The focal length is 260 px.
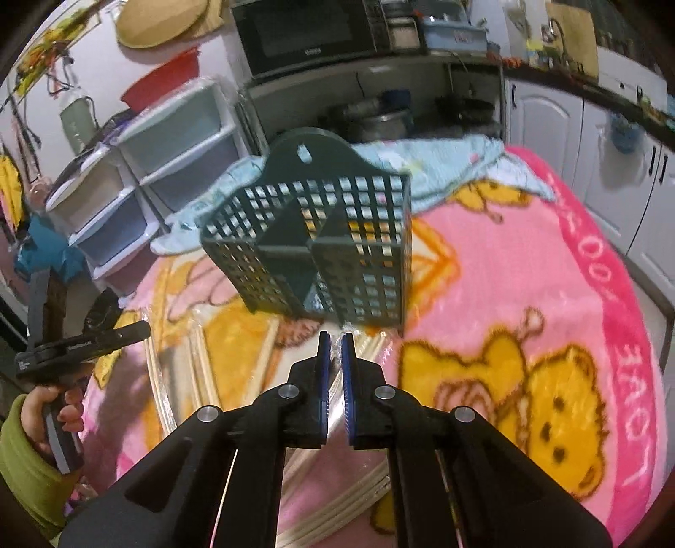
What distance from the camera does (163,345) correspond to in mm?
285

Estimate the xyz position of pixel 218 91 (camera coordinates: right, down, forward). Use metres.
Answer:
(-0.334, -0.533, 0.545)

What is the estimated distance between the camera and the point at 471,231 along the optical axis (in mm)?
292

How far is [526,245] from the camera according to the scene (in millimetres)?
252

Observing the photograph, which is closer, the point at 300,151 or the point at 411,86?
the point at 300,151

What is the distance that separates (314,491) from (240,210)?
26.9cm

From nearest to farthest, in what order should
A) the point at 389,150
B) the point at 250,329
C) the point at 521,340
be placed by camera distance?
the point at 521,340
the point at 250,329
the point at 389,150

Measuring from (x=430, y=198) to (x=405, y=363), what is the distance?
0.811 ft

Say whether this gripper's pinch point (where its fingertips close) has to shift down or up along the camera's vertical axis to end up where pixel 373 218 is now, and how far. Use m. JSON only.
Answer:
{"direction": "up", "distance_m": 0.089}

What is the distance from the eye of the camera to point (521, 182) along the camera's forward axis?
33.1 cm

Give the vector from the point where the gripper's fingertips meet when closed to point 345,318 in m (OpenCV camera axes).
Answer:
(0.008, 0.002, 0.109)

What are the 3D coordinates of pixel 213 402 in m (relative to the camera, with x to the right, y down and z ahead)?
(-0.120, 0.124, 0.214)

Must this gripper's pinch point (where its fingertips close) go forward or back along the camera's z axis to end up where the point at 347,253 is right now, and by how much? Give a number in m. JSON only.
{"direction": "forward", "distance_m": 0.041}

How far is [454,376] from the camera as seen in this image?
0.186m

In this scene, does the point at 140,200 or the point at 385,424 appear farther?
the point at 140,200

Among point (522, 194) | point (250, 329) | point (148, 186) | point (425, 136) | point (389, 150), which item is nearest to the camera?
point (250, 329)

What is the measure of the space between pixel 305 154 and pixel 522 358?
26.3cm

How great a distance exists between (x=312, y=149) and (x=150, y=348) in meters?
0.323

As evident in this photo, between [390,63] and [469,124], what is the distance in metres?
0.545

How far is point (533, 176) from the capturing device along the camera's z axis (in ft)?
1.115

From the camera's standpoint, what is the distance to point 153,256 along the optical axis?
28.98 inches

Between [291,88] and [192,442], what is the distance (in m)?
1.165

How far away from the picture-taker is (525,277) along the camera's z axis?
0.224 m

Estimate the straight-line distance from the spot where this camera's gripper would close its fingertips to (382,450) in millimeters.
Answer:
105

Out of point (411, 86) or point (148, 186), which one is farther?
point (411, 86)

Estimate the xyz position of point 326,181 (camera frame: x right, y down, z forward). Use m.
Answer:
(-0.007, -0.083, 0.214)

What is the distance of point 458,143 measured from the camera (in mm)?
467
